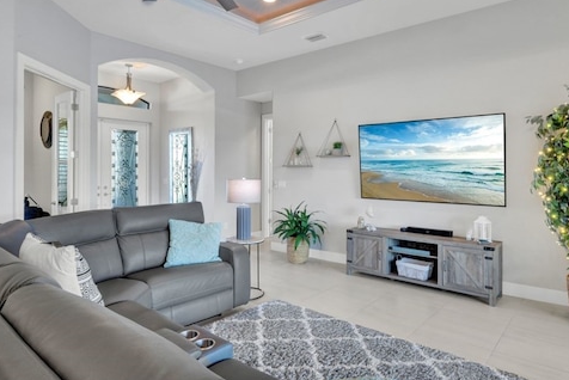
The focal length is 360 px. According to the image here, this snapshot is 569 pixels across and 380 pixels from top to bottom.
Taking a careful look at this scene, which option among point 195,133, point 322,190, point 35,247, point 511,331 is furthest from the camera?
point 195,133

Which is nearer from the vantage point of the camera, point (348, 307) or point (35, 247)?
point (35, 247)

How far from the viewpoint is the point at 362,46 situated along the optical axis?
4760 mm

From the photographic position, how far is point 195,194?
720 cm

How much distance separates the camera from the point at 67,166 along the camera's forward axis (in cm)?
483

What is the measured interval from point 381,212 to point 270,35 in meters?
2.71

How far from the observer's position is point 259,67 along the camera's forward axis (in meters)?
6.15

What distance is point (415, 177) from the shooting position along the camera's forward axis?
14.1 ft

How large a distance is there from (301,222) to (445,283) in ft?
6.75

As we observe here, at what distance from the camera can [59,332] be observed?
83 cm

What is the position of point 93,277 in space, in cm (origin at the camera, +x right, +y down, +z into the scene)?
(-142, 66, 286)

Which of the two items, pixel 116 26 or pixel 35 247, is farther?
pixel 116 26

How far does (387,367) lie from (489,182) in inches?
92.9

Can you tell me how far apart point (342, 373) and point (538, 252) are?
2.49 meters

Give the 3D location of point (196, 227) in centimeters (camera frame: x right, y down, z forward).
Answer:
(-81, 35, 346)

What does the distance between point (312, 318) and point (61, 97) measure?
13.9 ft

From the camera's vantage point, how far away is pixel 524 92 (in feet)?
11.5

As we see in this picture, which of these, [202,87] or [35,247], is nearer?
[35,247]

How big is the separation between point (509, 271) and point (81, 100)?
5344mm

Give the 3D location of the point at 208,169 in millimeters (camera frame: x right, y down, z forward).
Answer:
(-1364, -388, 6740)

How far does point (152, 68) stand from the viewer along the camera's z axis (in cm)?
698

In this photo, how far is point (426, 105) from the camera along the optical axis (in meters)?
4.23

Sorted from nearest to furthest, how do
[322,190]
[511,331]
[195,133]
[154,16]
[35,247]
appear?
1. [35,247]
2. [511,331]
3. [154,16]
4. [322,190]
5. [195,133]
